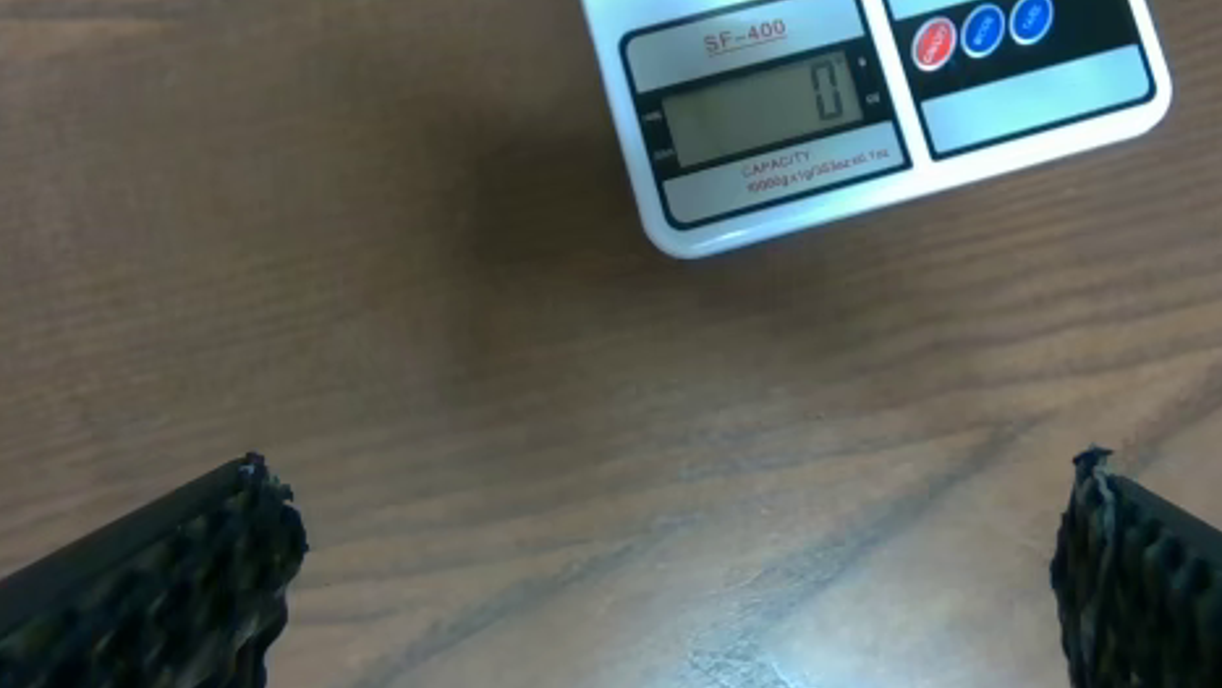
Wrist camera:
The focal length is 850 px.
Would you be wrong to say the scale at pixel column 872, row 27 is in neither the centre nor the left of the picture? no
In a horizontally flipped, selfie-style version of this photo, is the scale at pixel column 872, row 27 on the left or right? left
